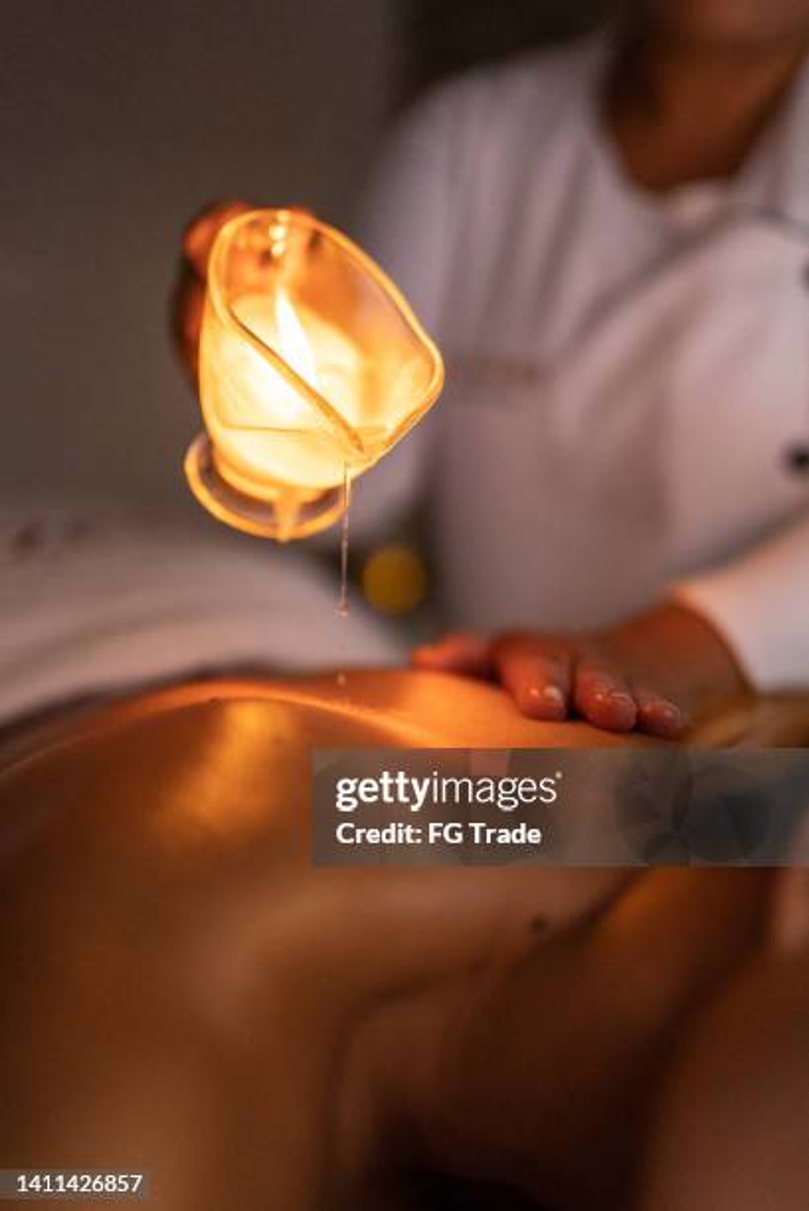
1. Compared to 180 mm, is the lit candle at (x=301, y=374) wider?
no
